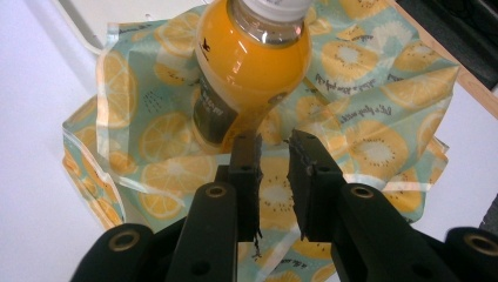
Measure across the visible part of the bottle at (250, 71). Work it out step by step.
Actual size: about 5.2 cm
Edge pixels: (200, 71), (304, 73)
Apparent size = sqrt((304 - 200)^2 + (73 - 71)^2) = 104 px
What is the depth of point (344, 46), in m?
0.22
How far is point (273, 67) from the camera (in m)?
0.12
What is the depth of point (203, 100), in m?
0.17
